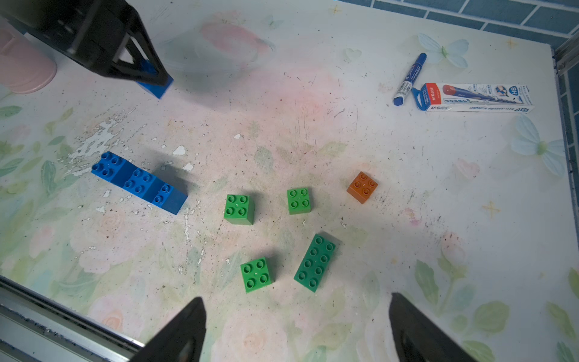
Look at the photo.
Q: Would the test x < width / 2 evaluate to true for the pencil box at x=439, y=96?
A: no
Q: If the pencil box at x=439, y=96 had to be moved to sit on the centre marker, should it go right or left?
A: left
Q: If a waterline drawn on the image rose steadily from its bottom edge, which of the orange brick at x=362, y=186 or the long green brick at x=312, y=268 would it reach last?
A: the orange brick
Q: Holding the gripper still, which way must the orange brick at x=362, y=186 be shifted, right or left as the camera sees it, to end up at the gripper?
A: left
Q: To keep clear of the orange brick at x=362, y=186, should the operator jog the gripper to the right or left, as seen in the camera image?
A: left
